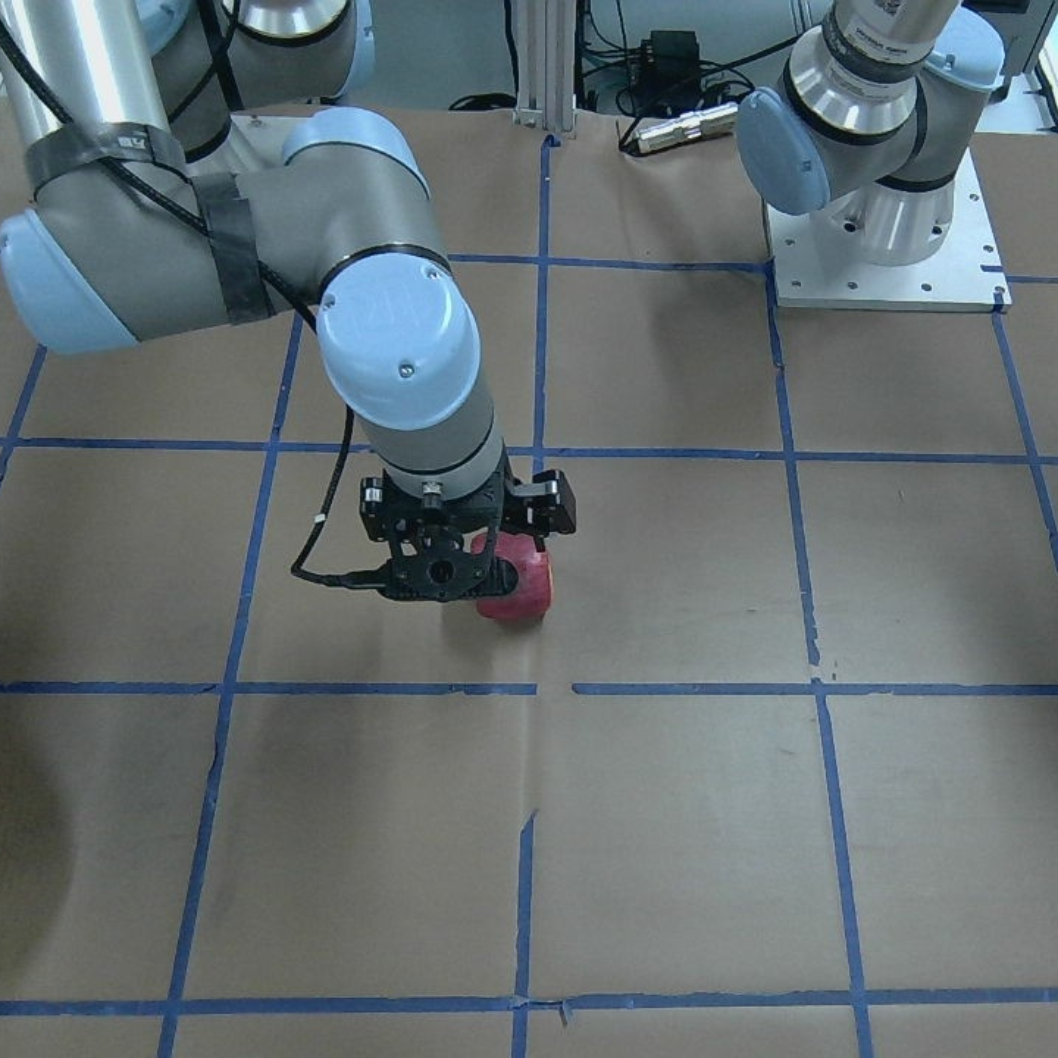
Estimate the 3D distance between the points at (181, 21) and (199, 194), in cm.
48.3
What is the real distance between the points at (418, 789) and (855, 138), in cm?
65.0
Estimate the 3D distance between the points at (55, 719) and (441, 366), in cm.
54.3
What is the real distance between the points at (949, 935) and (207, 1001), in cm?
54.3
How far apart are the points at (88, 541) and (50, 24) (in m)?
0.50
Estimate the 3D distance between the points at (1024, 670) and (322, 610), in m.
0.60
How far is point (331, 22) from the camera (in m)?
0.91
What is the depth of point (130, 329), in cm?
54.6
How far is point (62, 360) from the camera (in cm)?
99.7
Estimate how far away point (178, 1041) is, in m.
0.71
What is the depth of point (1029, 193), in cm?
117.5
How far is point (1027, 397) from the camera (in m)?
1.03
